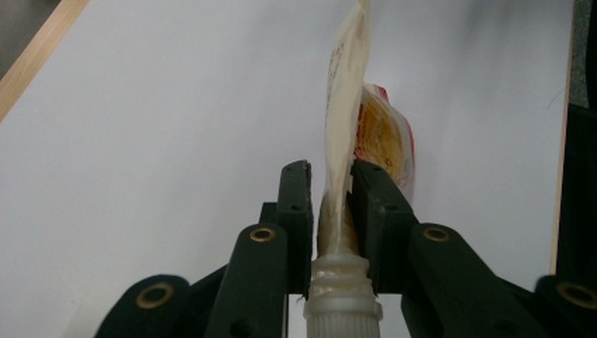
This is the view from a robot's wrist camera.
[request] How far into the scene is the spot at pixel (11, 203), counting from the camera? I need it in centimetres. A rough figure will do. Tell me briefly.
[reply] Around 28 cm.
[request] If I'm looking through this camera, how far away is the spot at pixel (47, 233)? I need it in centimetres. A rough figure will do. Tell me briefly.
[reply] Looks like 26 cm.
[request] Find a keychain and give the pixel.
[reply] This photo doesn't show any keychain.
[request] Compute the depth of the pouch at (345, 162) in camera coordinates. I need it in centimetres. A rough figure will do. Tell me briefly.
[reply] About 10 cm.
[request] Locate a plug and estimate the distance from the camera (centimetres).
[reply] I can't tell, because I don't see any plug.
